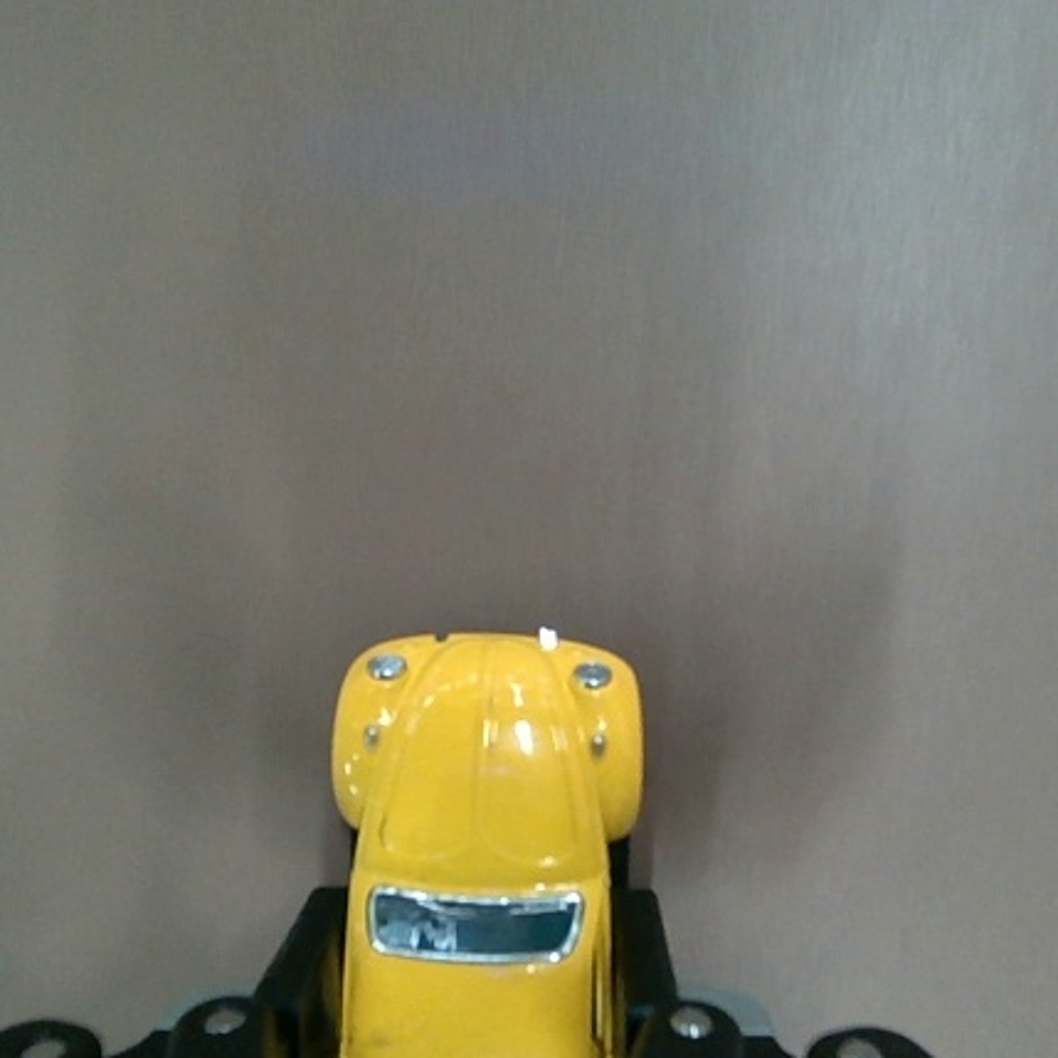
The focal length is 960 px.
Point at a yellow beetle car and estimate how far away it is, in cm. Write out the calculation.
Position in the image: (487, 750)
Endpoints: (347, 906), (606, 908)
Apparent size = sqrt((606 - 347)**2 + (908 - 906)**2) = 259 px
Actual size ~ 3.5 cm
Distance = focal length * actual size / apparent size = 960 * 3.5 / 259 = 13.0 cm
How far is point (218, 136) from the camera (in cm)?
15.2
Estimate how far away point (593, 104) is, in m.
0.146
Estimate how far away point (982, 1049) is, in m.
0.150
